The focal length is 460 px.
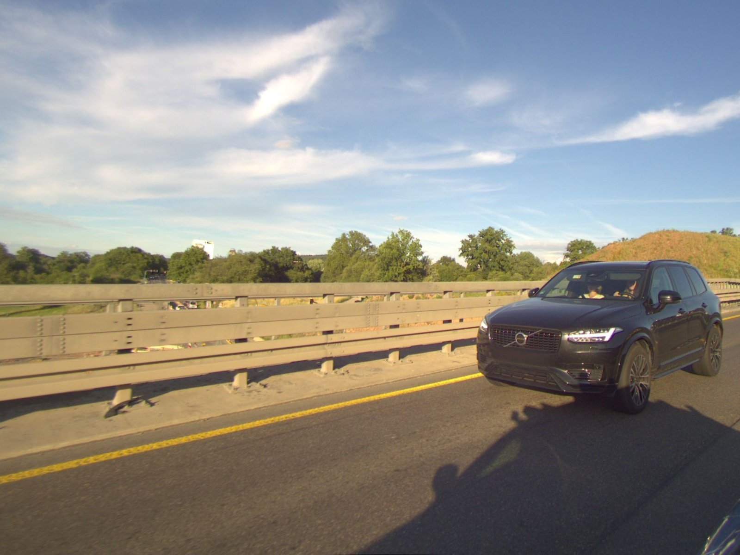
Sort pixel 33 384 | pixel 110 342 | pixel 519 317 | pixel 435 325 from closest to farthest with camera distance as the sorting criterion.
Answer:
pixel 110 342 < pixel 519 317 < pixel 435 325 < pixel 33 384

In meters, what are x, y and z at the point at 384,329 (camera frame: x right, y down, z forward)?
(0.24, 0.78, 7.19)

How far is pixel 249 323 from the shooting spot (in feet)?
18.9

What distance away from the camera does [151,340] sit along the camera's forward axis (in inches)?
199

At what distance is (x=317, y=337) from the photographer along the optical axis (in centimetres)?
636

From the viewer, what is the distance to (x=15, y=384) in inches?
1689

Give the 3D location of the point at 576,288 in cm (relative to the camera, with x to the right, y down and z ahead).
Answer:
(343, 18, 749)

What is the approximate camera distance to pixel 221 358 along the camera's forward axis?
160 feet

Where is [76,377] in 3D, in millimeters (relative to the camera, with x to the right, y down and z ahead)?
(-28178, 9259, 45305)

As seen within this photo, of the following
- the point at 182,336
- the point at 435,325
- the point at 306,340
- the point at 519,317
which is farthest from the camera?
the point at 435,325

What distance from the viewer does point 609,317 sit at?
5.01 meters

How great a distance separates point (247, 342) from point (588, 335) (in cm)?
399

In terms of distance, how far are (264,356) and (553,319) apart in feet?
161

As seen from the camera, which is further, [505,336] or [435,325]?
[435,325]

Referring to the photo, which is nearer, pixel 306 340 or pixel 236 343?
pixel 236 343

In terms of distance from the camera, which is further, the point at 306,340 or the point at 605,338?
the point at 306,340

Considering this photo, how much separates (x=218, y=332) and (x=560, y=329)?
3980 mm

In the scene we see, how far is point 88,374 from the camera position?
1808 inches

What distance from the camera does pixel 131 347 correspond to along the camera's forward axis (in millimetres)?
4935

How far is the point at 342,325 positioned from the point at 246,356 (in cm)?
4606

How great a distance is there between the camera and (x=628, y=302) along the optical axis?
18.2ft

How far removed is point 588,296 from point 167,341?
5.39 meters

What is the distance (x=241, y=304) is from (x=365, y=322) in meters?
1.91
